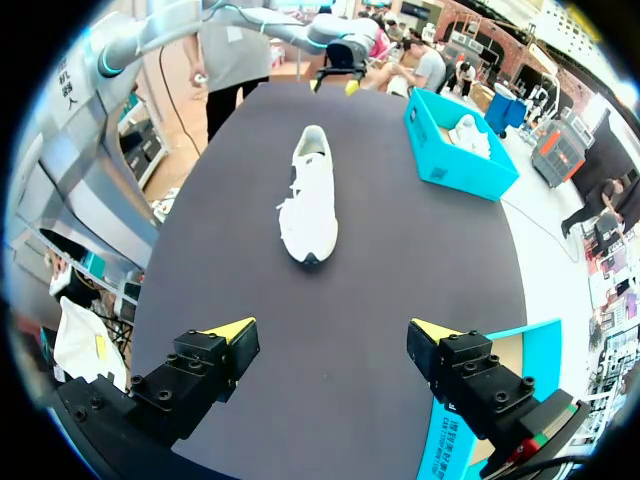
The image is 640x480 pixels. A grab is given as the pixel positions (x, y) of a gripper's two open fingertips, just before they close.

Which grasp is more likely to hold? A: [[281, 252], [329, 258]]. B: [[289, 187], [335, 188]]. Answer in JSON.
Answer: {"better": "B", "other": "slips"}

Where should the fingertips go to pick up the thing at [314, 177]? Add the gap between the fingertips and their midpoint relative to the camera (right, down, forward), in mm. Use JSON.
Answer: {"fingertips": [[288, 189], [336, 187]], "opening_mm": 90, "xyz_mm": [-41, -108, 385]}

